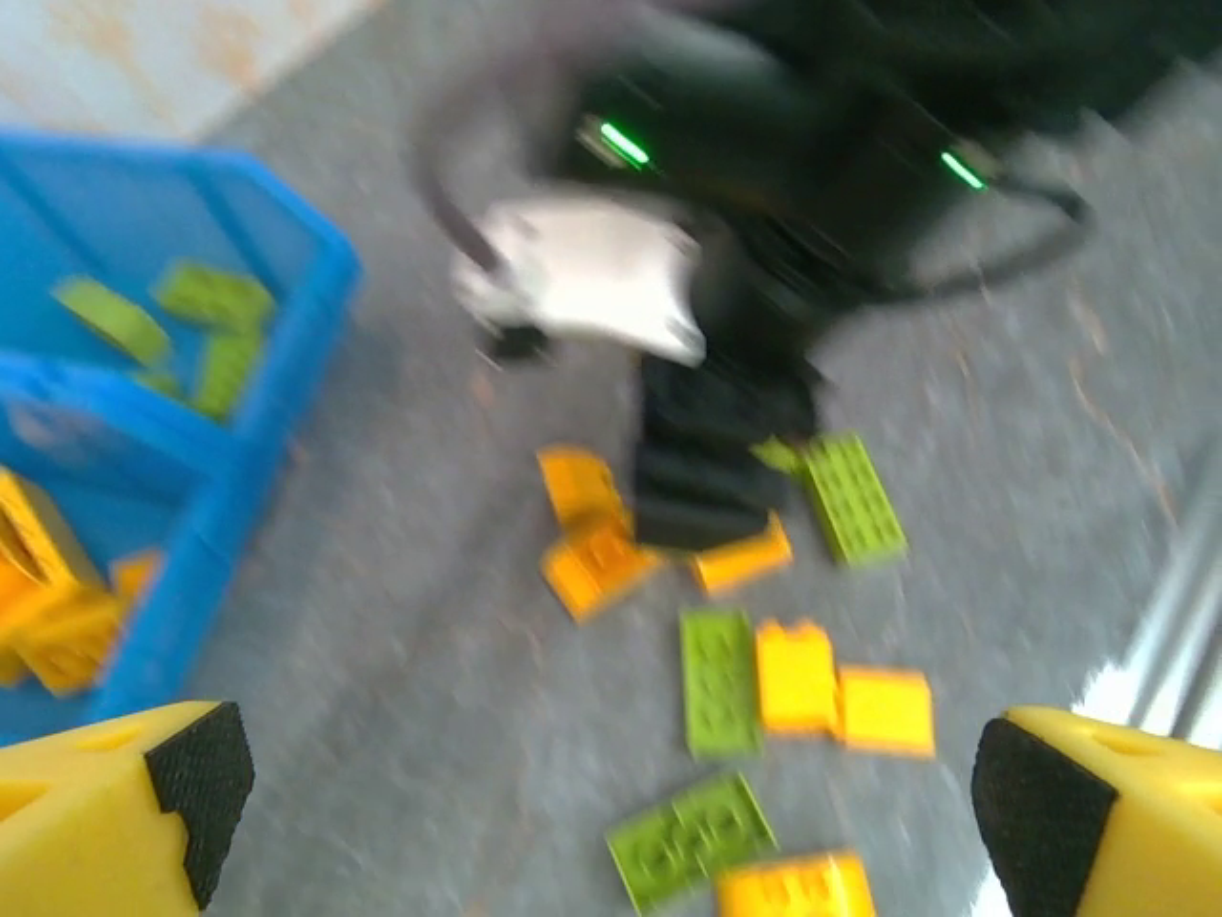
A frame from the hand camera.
Q1. How wide does the hand have to open to take the orange brick at (x=884, y=705)? In cm, please.
A1. About 4.0 centimeters across.

Q2. What's the distance to the lime green brick at (x=854, y=511) from the camera position? In cm, please.
A2. The lime green brick at (x=854, y=511) sits about 37.4 centimeters away.

Q3. What's the camera's distance to the blue bin? In cm, please.
A3. 38.0 centimeters, roughly.

